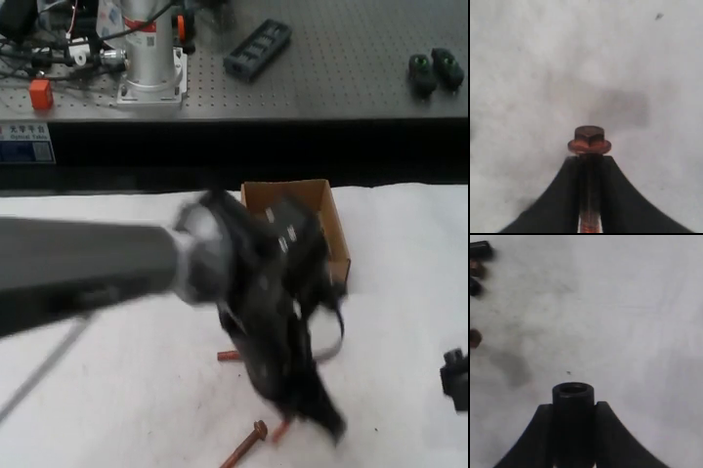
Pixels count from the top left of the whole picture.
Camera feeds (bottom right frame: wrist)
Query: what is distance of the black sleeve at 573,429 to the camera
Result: About 10.2 cm.
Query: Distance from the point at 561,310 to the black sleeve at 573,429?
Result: About 16.8 cm.
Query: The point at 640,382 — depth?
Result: About 24.7 cm.
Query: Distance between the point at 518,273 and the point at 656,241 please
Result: About 14.0 cm.
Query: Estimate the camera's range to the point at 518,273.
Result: About 25.6 cm.
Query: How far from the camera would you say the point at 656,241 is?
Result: About 26.0 cm.
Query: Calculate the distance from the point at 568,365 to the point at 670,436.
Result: About 11.0 cm.
